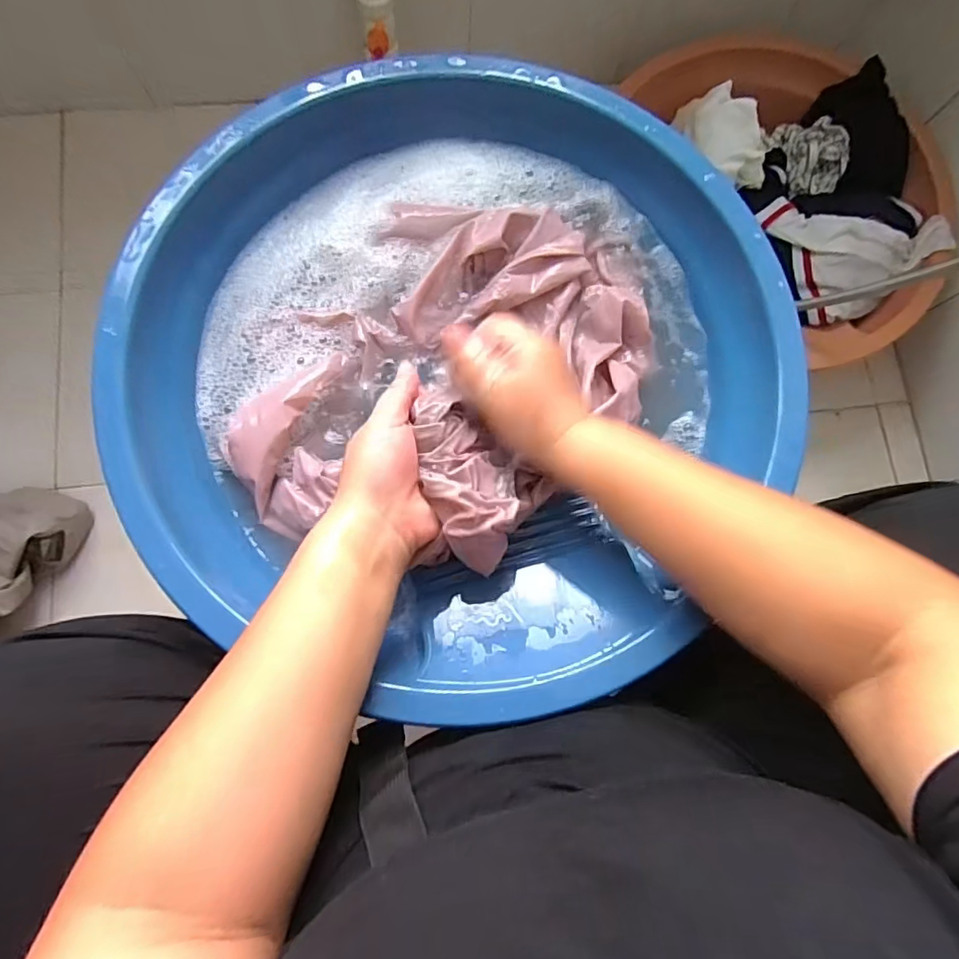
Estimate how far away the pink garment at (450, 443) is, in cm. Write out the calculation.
Opposite edges: (555, 210), (276, 533)
True size ~ 31.4 cm
Size in the image = sqrt((555 - 276)**2 + (533 - 210)**2) = 427 px
Focal length ~ 560 px
Depth = focal length * true size / size in the image = 560 * 31.4 / 427 = 41.2 cm
